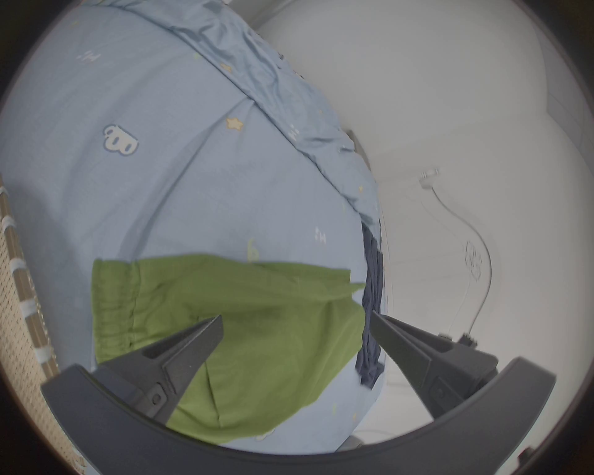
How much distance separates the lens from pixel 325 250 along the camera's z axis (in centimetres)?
39.6

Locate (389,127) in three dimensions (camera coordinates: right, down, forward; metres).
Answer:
(0.833, -1.000, 1.147)

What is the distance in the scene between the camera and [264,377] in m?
0.153

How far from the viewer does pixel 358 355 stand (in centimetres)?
42.9

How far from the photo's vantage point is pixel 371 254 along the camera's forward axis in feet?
2.305

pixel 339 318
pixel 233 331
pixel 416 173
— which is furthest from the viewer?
pixel 416 173

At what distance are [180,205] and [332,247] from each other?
35.9 centimetres

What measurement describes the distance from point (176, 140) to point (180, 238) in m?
0.133

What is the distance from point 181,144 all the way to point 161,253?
14.3cm

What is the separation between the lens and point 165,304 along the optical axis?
10.9 centimetres

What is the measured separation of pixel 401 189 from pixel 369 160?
59.1 cm

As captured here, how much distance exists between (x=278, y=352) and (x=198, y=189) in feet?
0.784

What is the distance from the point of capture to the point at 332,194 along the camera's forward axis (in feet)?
1.688

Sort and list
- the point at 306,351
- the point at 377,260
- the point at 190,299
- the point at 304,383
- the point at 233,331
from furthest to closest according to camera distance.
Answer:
the point at 377,260, the point at 306,351, the point at 304,383, the point at 233,331, the point at 190,299

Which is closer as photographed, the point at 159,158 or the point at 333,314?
the point at 159,158

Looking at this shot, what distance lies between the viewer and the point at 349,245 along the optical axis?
52.7 cm

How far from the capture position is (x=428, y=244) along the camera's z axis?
2.646 ft

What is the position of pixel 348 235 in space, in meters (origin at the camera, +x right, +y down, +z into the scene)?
(0.178, -0.008, 0.540)

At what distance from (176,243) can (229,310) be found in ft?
0.303

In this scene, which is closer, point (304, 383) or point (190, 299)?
point (190, 299)

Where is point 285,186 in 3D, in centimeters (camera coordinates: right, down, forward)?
(-2.3, -10.6, 32.4)

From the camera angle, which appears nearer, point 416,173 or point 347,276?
point 347,276

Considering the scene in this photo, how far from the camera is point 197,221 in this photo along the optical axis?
0.174 meters
